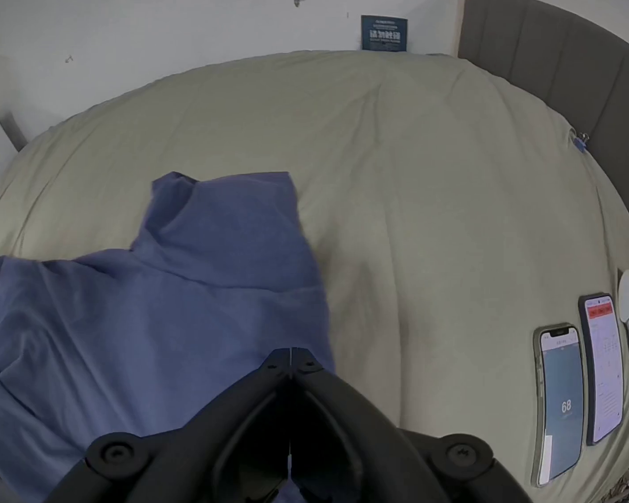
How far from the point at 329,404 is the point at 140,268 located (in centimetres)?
21.1

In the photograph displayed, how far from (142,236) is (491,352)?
0.321m

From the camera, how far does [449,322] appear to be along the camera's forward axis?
17.5cm

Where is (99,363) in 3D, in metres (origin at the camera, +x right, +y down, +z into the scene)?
(-0.184, 0.101, 0.150)

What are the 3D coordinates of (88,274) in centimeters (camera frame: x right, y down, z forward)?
(-22.5, 2.6, 18.3)

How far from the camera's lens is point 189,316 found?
6.88 inches

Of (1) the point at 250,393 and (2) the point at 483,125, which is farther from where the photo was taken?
(2) the point at 483,125

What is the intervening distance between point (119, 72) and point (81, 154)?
24.62 inches

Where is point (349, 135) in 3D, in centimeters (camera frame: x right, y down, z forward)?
(4.7, -14.8, 30.0)

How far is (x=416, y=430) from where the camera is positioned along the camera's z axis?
0.443 feet

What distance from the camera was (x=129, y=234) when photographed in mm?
228

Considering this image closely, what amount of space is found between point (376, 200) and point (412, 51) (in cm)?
90.3

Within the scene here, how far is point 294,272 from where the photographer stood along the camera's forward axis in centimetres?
19.0

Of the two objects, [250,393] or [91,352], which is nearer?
[250,393]

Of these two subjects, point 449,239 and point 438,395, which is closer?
point 438,395

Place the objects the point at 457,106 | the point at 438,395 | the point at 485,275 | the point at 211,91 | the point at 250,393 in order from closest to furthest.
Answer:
the point at 250,393 < the point at 438,395 < the point at 485,275 < the point at 457,106 < the point at 211,91

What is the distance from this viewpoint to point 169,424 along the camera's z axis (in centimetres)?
13.4

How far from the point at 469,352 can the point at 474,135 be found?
305 mm

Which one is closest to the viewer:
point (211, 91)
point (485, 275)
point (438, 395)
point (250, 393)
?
point (250, 393)

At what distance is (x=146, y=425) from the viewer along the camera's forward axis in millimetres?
133

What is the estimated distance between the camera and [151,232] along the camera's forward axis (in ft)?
0.664

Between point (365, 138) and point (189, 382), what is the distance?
31.9 centimetres

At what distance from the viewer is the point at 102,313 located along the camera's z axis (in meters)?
0.173
